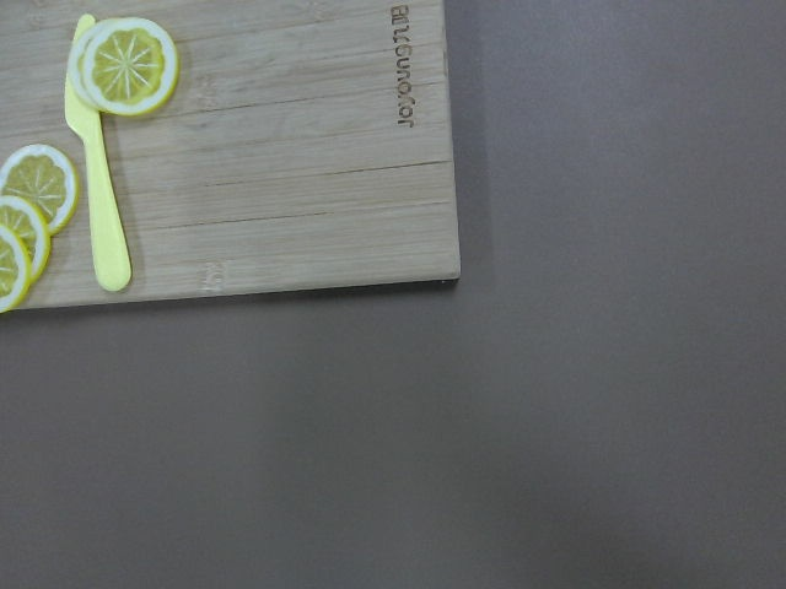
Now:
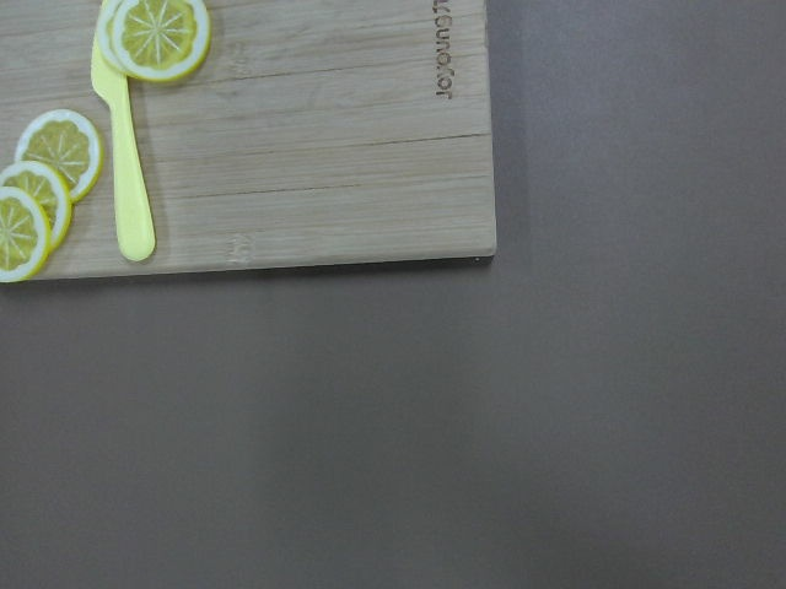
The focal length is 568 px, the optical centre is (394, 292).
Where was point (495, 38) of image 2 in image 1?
[456, 64]
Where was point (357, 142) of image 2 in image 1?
[323, 171]
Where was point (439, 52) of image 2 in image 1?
[399, 81]
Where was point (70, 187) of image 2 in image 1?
[48, 220]
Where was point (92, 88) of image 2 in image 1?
[66, 123]
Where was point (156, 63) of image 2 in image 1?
[126, 98]
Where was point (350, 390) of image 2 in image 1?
[324, 412]
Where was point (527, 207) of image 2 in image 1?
[490, 230]
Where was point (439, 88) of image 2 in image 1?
[400, 117]
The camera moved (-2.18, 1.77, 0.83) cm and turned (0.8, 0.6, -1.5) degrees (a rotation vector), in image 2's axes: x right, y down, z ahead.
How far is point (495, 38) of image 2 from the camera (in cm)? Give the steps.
Match in image 1: (456, 64)
Lens distortion: small
Without the rotation = (456, 64) rotated by (-0.8, -0.6, 1.5) degrees = (455, 75)
Shift in x = 455 - 495 = -40 px
Pixels from centre = 455 - 394 = 61 px
Depth = (focal length * move right - pixels from centre * move ahead) / shift = (568 * (-2.18) - 61 * 0.83) / (-40) = (-1238.24 - 50.63) / (-40) = -1288.87 / (-40) = 32.2 cm
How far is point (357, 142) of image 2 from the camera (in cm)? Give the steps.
Match in image 1: (323, 171)
Lens distortion: small
Without the rotation = (323, 171) rotated by (-0.8, -0.6, 1.5) degrees = (320, 177)
Shift in x = 320 - 357 = -37 px
Pixels from centre = 320 - 394 = -74 px
Depth = (focal length * move right - pixels from centre * move ahead) / shift = (568 * (-2.18) - (-74) * 0.83) / (-37) = (-1238.24 - (-61.42)) / (-37) = -1176.82 / (-37) = 31.8 cm
